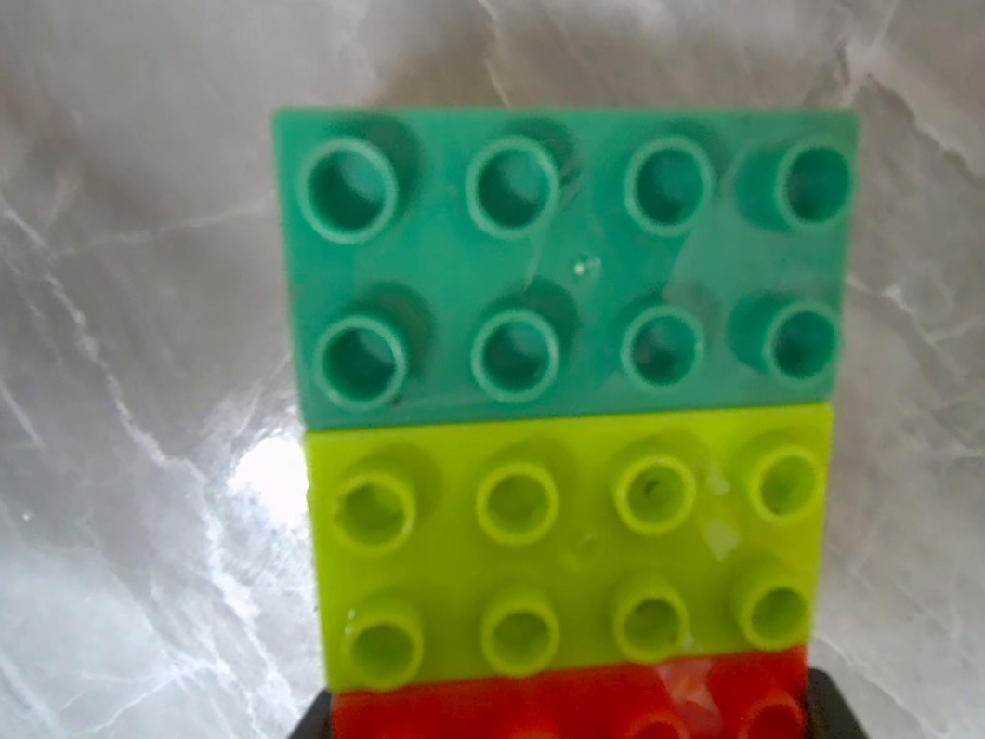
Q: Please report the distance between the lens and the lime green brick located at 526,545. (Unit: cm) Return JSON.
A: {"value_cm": 7.4}
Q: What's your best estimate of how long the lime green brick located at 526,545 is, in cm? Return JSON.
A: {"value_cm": 6.1}
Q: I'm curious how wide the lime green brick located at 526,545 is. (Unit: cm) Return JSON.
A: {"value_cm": 3.0}
